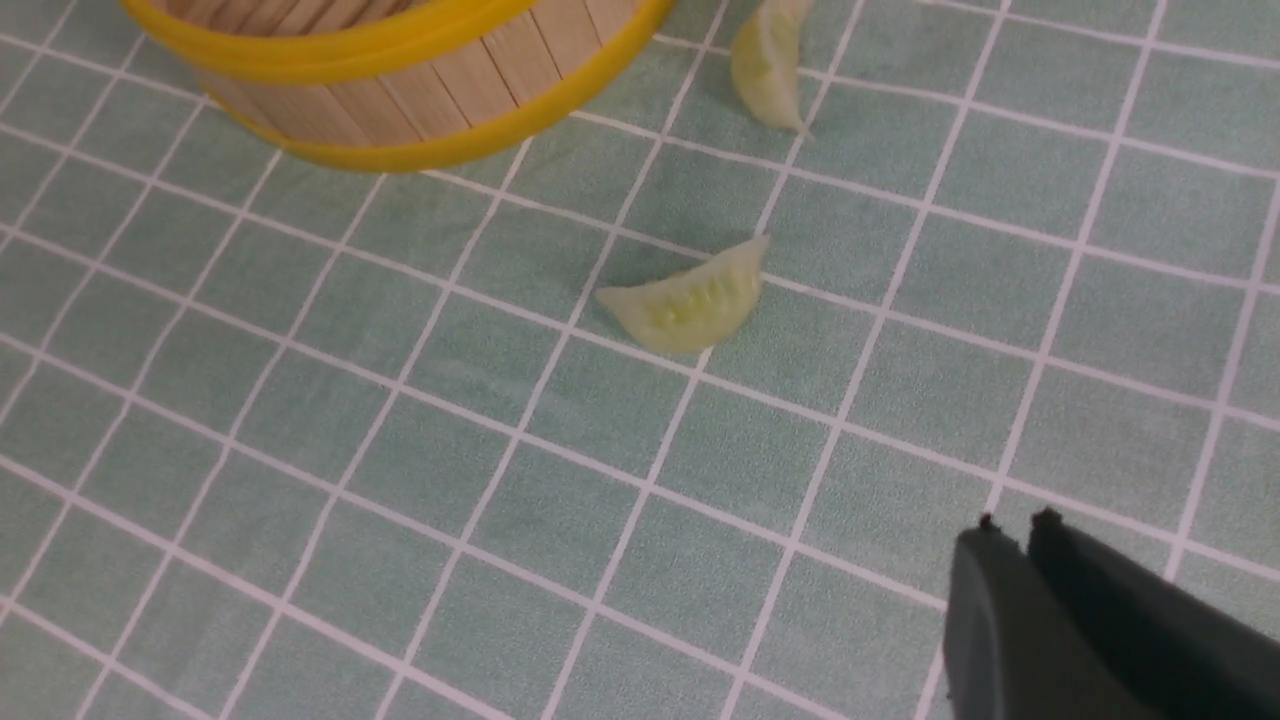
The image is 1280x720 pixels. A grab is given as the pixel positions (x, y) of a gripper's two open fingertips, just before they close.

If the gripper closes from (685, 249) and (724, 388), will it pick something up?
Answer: Yes

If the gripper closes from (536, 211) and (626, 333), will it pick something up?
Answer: No

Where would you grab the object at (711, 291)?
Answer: [[643, 253], [749, 381]]

